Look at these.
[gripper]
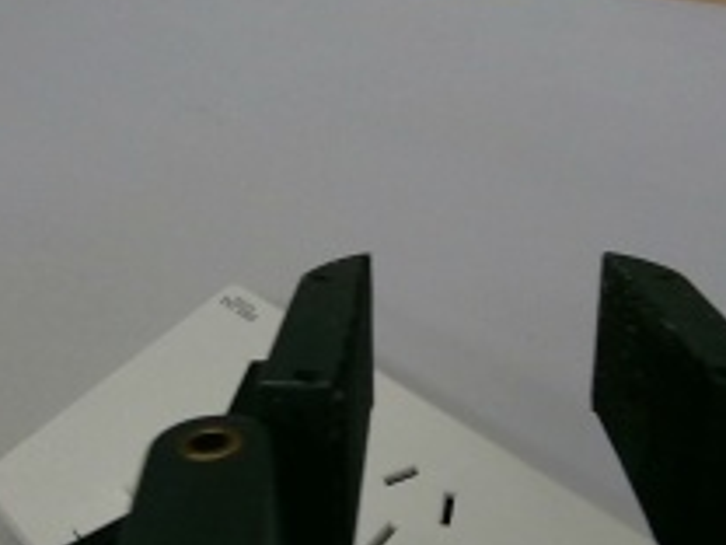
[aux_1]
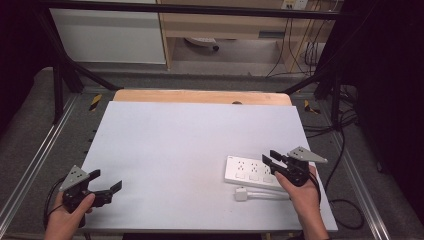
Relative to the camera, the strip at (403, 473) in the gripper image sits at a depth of 0.17 m.
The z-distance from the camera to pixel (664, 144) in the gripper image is 0.28 m.
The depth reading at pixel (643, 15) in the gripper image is 0.36 m.
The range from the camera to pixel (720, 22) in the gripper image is 0.34 m.
